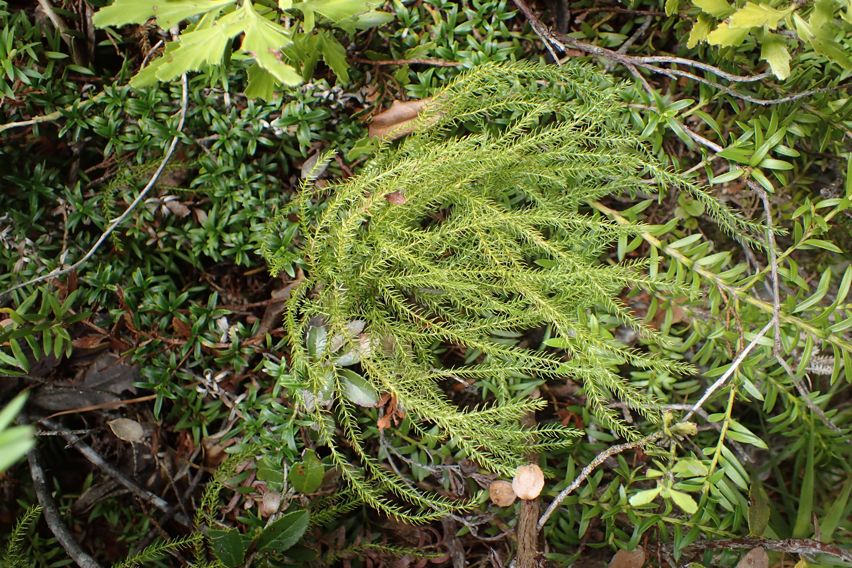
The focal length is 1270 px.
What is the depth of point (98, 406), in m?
0.747
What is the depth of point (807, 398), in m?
0.696
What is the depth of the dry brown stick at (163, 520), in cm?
74.8
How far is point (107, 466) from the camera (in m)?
0.745
